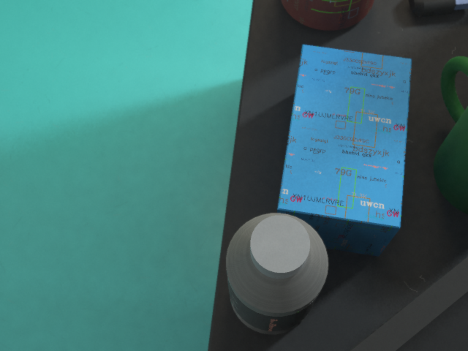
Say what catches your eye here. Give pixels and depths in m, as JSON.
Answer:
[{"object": "bottle", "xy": [275, 272], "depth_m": 0.301}]

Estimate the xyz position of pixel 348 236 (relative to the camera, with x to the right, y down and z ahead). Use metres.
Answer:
(0.073, 0.039, 0.393)

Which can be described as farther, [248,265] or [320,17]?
[320,17]

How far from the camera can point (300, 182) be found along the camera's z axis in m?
0.374

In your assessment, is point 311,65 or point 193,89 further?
point 193,89

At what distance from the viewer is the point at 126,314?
1.106 meters

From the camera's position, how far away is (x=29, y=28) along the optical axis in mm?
1350

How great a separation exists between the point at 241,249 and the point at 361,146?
109 mm

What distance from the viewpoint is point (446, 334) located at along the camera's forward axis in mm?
398

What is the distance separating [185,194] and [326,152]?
82.7 centimetres

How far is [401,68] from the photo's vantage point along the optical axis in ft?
1.326

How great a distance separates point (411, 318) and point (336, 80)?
0.567 feet

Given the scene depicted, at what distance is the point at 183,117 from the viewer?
4.125ft

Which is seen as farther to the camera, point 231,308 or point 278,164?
point 278,164

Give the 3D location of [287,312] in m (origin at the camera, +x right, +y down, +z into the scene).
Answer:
(0.029, 0.074, 0.330)

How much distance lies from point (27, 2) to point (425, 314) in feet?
4.276

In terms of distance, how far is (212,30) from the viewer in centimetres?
133.9

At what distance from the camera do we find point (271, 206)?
17.23 inches
